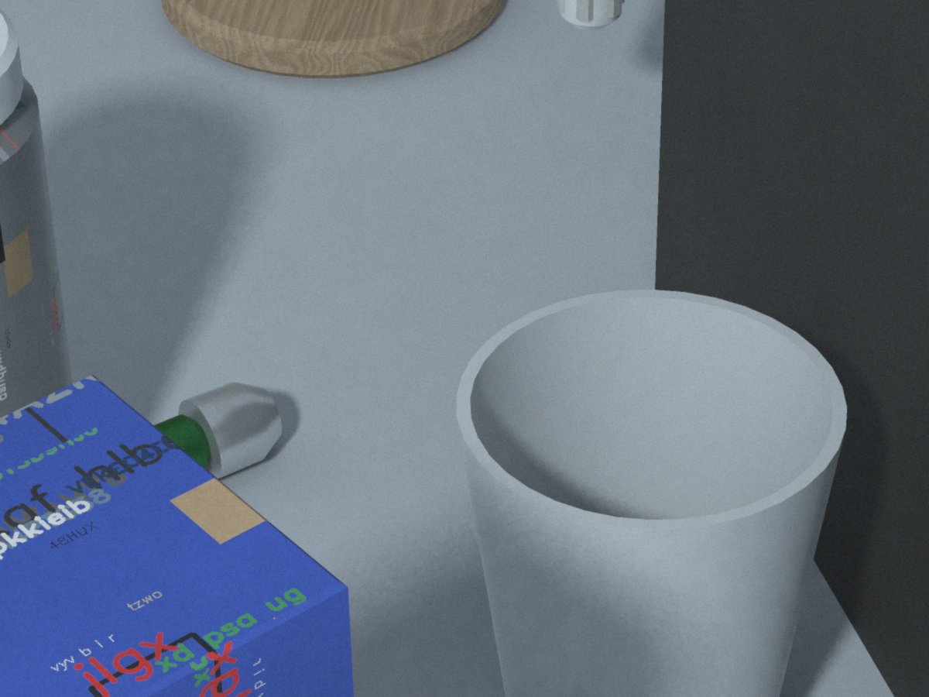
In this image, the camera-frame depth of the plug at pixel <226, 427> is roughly 71.7 cm.
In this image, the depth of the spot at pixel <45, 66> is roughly 90.4 cm.
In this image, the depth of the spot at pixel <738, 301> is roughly 72.4 cm.
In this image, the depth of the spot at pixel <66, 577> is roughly 35.8 cm.
